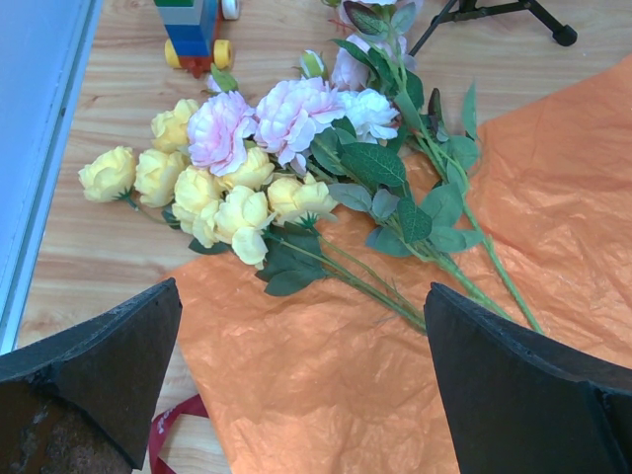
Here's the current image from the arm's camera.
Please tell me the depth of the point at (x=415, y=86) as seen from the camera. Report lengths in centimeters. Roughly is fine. 39
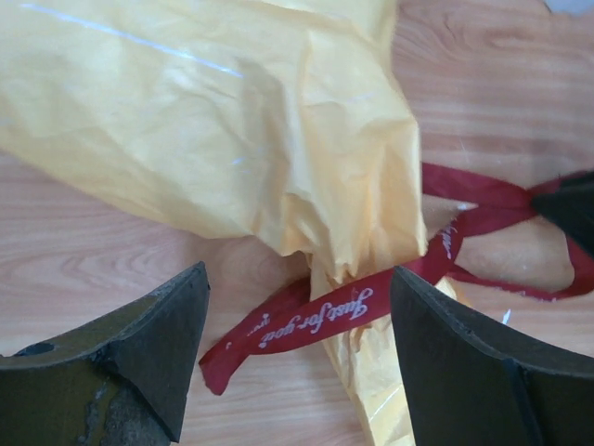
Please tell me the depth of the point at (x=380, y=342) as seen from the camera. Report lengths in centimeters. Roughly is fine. 24
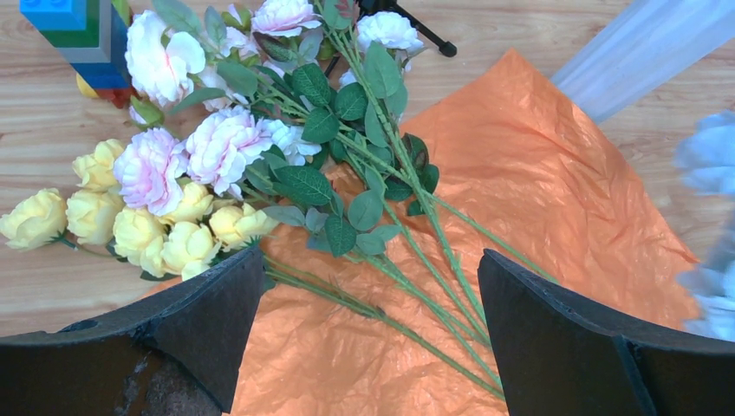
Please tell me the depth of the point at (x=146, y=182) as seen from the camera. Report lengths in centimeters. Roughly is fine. 28
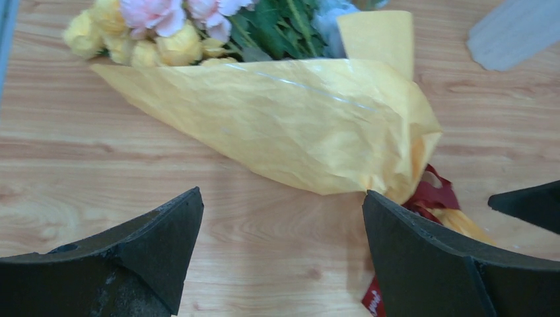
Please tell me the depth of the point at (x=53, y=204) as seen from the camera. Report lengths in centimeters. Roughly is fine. 30
